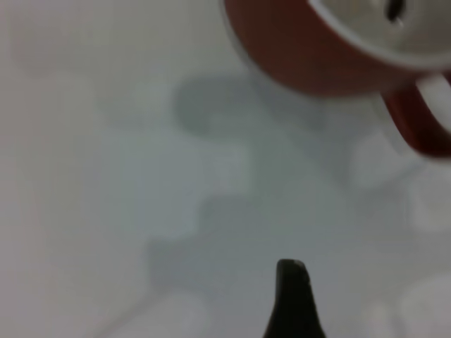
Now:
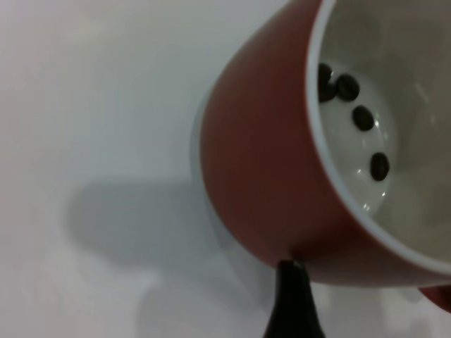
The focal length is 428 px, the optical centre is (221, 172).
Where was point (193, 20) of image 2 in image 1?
out of view
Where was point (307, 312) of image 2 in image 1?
on the gripper
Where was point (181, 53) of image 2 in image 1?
out of view
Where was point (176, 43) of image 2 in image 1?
out of view
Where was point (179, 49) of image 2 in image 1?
out of view
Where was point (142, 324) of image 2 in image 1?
out of view
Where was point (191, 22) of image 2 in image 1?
out of view
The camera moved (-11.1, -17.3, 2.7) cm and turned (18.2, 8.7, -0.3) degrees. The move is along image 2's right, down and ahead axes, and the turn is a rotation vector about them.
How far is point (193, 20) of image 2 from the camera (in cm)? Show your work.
In image 1: out of view, so can't triangulate
Depth ≈ 19.7 cm
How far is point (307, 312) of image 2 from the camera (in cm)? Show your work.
In image 1: it moves with the camera, so can't triangulate
Depth ≈ 9.6 cm
